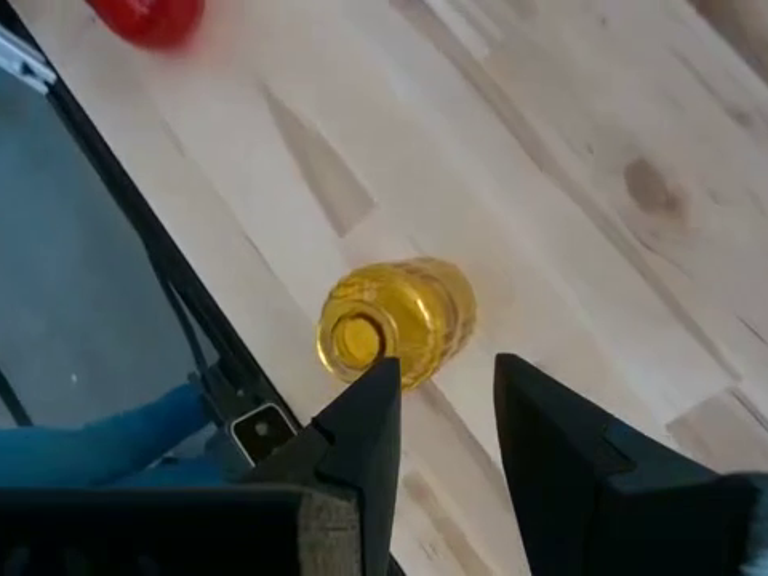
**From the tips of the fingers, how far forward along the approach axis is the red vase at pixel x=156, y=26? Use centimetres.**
25.8

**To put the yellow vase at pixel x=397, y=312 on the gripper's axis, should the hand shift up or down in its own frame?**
down

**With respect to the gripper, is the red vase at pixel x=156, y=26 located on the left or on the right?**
left

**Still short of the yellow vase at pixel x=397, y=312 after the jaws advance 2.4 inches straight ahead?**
yes

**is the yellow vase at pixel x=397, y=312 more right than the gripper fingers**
no

